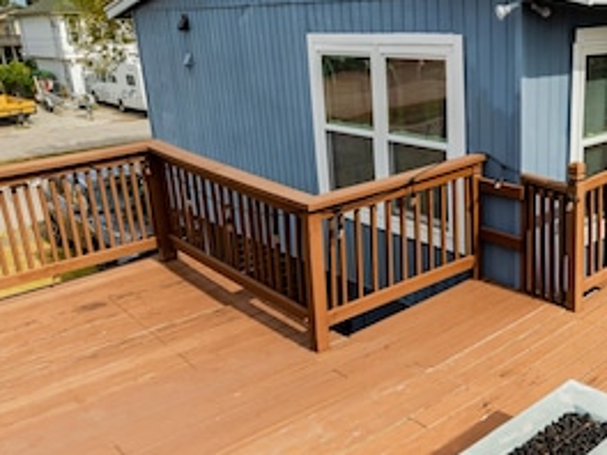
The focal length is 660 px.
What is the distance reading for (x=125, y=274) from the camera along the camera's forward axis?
212 inches

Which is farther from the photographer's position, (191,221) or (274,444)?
(191,221)

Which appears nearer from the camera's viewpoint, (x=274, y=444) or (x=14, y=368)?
(x=274, y=444)

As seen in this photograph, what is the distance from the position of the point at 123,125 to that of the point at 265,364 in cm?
2712

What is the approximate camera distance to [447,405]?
3251mm

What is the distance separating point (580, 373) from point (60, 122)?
1217 inches

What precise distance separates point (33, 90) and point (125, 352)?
123ft

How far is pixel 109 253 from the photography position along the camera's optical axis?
5.36 meters

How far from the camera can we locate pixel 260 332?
14.1ft

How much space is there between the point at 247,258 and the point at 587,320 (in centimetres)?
230

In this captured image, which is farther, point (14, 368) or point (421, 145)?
point (421, 145)

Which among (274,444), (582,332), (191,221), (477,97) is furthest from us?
(191,221)

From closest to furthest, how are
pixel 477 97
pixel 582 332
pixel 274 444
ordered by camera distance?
1. pixel 274 444
2. pixel 582 332
3. pixel 477 97

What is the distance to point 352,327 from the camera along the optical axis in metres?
6.74

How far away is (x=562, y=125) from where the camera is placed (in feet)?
14.4

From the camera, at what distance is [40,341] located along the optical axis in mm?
4496

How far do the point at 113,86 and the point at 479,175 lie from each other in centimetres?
3167

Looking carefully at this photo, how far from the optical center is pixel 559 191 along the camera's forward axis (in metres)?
3.94

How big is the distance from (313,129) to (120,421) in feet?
11.3

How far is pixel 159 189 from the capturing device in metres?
5.50

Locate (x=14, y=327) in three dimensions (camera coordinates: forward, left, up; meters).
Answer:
(4.70, 1.79, -0.64)

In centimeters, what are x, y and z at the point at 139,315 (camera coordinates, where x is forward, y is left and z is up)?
(471, 104, -59)

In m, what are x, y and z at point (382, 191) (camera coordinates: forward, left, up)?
(4.03, -0.51, 0.22)
